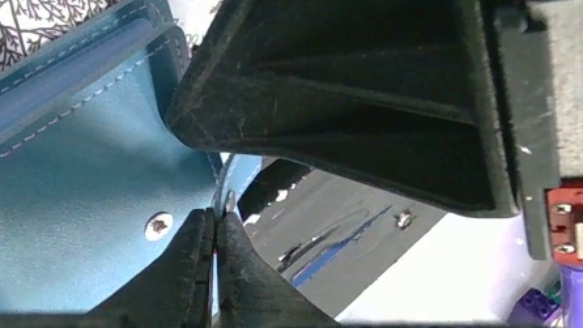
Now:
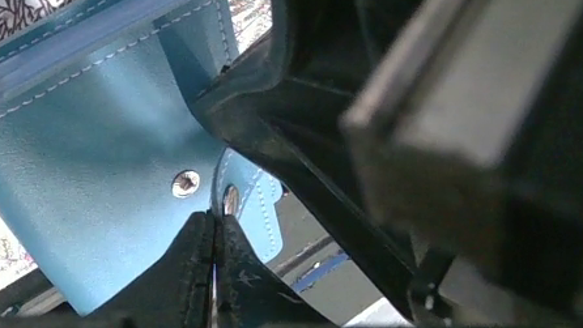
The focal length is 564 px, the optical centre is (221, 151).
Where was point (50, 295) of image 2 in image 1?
out of view
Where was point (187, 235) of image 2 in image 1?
on the gripper
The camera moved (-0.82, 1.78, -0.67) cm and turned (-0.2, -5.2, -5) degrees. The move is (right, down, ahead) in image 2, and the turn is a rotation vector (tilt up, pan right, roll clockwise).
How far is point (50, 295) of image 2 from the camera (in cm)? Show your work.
In image 1: out of view, so can't triangulate
Depth ≈ 18.3 cm
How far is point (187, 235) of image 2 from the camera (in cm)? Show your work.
In image 1: it moves with the camera, so can't triangulate
Depth ≈ 12.1 cm
